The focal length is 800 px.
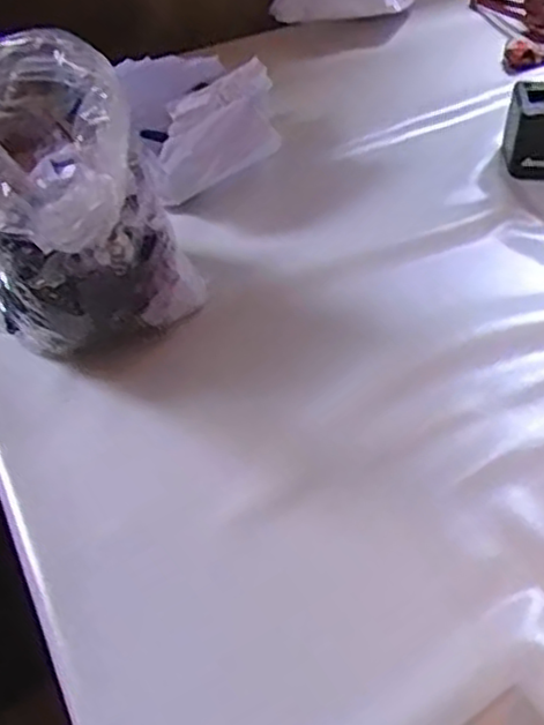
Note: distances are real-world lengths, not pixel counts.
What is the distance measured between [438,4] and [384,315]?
2.136 feet

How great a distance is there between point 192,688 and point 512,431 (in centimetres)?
35.3

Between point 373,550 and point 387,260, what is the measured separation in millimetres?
340

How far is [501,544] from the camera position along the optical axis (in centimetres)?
64.3

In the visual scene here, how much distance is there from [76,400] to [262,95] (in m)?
0.411

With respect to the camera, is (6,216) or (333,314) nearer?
(6,216)

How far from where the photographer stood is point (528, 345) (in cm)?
79.9

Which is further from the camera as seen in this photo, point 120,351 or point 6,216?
point 120,351

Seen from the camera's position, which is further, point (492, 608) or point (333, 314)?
point (333, 314)

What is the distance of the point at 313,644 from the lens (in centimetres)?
60.1

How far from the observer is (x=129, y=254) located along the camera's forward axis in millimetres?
742

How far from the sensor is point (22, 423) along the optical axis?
74.7 cm

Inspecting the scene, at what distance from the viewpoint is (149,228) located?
0.748 meters

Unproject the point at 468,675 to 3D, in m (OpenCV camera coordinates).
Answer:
(0.140, 0.224, 0.572)

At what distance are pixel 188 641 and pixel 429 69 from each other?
0.888 metres

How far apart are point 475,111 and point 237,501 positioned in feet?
2.052

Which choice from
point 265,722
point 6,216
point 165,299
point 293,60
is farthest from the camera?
point 293,60

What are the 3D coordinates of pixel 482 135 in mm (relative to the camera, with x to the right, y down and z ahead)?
(263, -284, 990)

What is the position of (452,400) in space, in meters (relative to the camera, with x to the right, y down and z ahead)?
(0.167, 0.035, 0.741)

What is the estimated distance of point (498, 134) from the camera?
1.001m

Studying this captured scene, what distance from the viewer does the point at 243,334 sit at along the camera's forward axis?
812 millimetres

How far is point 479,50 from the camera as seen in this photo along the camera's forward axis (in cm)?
117.1

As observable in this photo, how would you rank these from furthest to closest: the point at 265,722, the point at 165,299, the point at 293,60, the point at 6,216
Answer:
1. the point at 293,60
2. the point at 165,299
3. the point at 6,216
4. the point at 265,722
